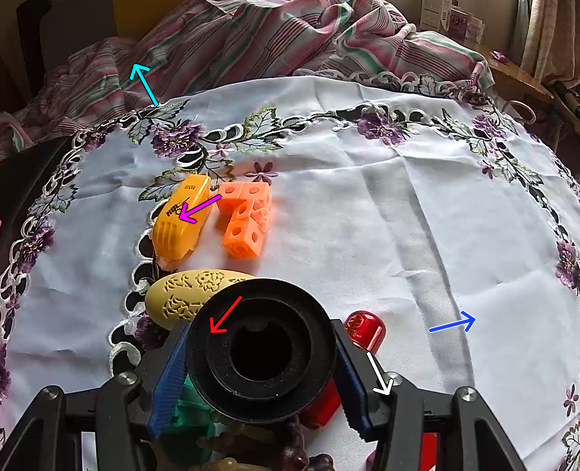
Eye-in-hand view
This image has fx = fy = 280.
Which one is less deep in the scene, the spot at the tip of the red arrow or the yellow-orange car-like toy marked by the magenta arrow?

spot at the tip of the red arrow

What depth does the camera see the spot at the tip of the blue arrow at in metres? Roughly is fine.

0.16

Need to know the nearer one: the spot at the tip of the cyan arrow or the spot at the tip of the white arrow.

spot at the tip of the white arrow

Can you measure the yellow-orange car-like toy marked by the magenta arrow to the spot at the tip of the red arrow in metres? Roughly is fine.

0.11

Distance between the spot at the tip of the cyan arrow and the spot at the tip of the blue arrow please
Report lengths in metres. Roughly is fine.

0.74

